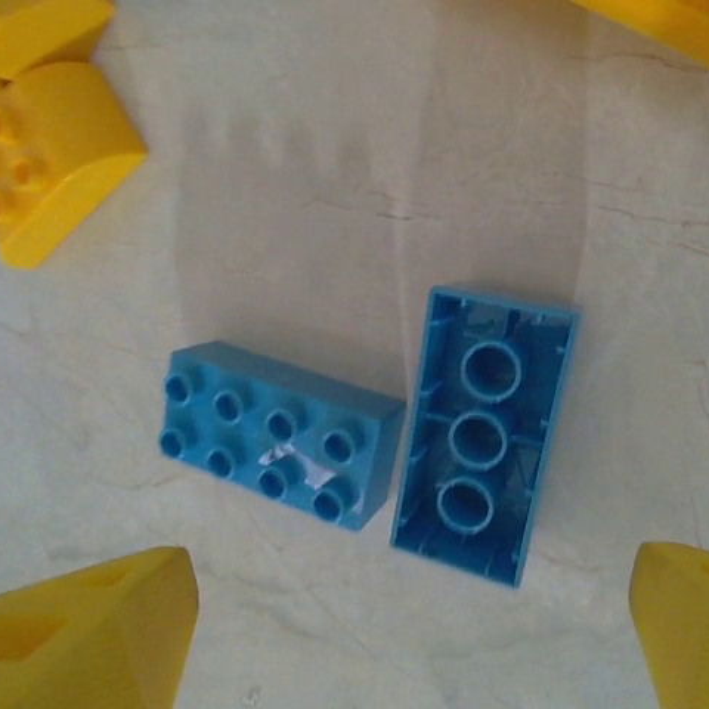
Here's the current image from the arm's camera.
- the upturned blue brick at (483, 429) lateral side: Right
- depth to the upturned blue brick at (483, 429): 13.2 cm
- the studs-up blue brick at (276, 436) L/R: Left
